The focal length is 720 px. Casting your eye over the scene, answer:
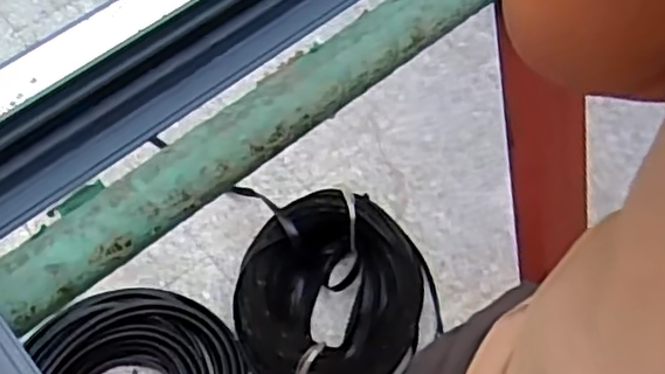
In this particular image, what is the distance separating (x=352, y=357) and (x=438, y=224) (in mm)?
446

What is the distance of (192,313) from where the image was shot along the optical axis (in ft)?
4.858

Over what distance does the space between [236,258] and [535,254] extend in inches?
32.82

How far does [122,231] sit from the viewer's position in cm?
45.3

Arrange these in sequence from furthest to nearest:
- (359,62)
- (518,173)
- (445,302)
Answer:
1. (445,302)
2. (518,173)
3. (359,62)

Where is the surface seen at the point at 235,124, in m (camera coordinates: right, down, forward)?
(-0.070, -0.044, 0.503)

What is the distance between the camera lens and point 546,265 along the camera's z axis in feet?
2.977

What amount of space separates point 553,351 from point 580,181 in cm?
50.2

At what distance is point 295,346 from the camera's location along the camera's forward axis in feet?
4.550

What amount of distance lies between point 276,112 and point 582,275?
0.222 m

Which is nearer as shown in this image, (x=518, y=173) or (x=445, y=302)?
(x=518, y=173)

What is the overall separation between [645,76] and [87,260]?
12.74 inches

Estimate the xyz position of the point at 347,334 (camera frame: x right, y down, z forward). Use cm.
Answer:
(2.4, 31.6, 156.2)

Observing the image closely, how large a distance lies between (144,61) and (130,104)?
35mm

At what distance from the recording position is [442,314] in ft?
5.326

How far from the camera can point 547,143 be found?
85.2cm

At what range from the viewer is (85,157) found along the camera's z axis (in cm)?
47.2

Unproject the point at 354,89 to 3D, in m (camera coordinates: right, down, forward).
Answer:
(0.013, -0.074, 0.558)

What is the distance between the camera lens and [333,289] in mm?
1579

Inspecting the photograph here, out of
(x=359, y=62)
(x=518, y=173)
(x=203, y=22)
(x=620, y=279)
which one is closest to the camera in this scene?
(x=620, y=279)

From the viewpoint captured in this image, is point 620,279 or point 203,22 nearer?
point 620,279

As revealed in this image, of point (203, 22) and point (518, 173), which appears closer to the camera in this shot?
point (203, 22)

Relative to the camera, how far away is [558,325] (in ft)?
1.376
